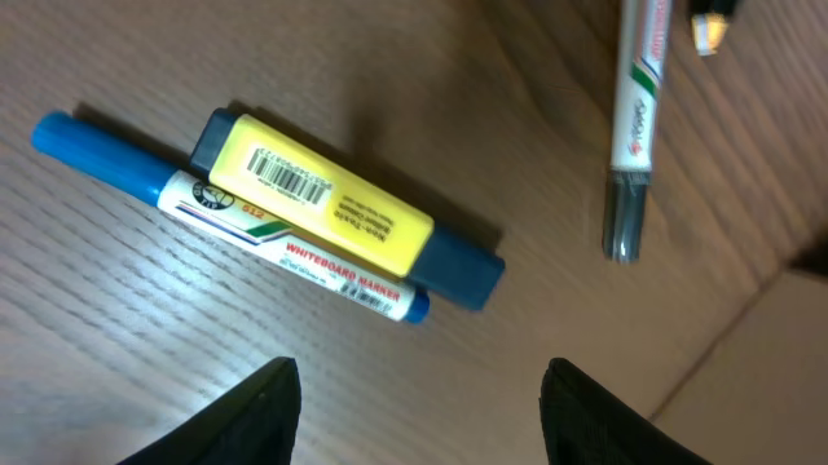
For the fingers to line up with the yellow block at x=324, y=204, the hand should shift 0.031 m left.
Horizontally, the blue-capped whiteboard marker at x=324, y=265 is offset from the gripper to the left.
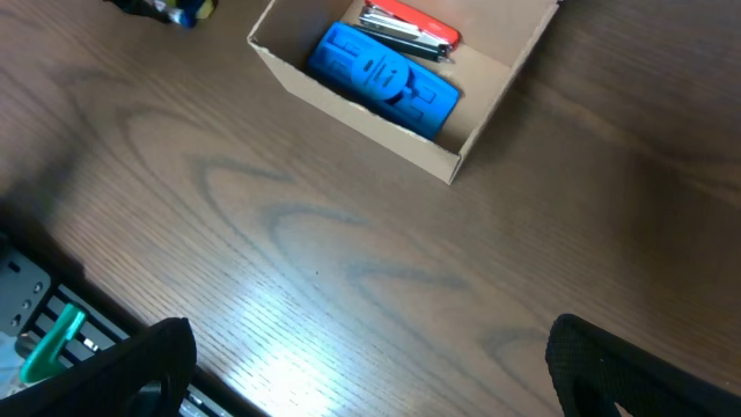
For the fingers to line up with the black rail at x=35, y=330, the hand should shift 0.328 m left.
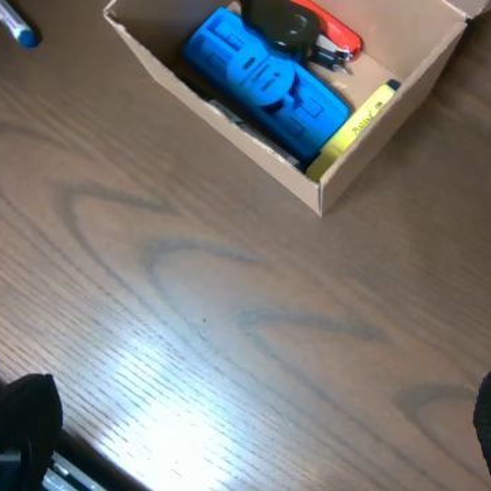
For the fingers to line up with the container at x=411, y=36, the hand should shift 0.104 m right.
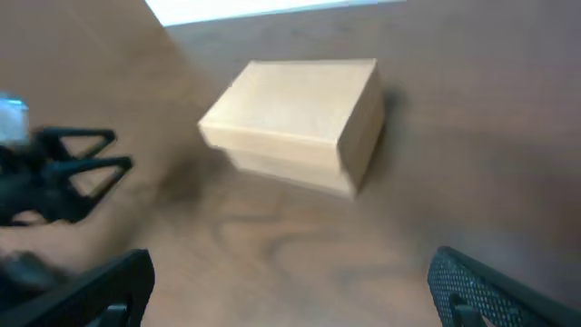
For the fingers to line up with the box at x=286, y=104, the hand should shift 0.004 m left.
